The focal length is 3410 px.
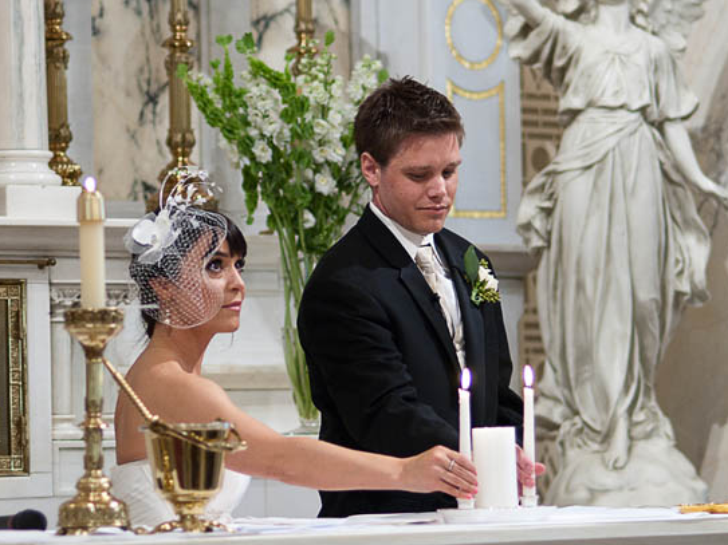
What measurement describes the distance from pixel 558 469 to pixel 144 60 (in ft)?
7.46

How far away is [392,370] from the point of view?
6.43m

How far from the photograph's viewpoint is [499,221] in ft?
44.3

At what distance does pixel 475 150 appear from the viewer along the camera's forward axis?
531 inches

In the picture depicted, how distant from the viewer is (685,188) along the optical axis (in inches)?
476

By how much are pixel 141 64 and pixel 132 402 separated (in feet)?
25.1

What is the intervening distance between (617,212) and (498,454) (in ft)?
20.6

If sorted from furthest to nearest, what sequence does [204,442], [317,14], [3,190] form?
[317,14]
[3,190]
[204,442]

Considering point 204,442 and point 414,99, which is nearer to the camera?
point 204,442

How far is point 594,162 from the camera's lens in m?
11.9

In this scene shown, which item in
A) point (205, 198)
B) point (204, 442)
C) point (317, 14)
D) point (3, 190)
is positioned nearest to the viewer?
point (204, 442)

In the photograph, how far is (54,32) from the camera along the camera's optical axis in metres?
12.2

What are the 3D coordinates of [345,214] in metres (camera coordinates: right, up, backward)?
(-0.06, 0.20, -11.68)

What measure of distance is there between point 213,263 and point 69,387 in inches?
189

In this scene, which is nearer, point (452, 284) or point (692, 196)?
point (452, 284)

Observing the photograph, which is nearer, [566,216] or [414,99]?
[414,99]

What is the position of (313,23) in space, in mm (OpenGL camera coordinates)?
(-189, 923, -12641)

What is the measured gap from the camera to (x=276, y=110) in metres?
11.5

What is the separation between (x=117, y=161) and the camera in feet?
42.5

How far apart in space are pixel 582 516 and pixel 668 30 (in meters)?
6.58

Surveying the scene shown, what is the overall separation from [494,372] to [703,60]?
6487mm

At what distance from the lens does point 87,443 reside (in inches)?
199

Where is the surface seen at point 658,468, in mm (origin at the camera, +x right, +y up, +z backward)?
(1022, -679, -11858)
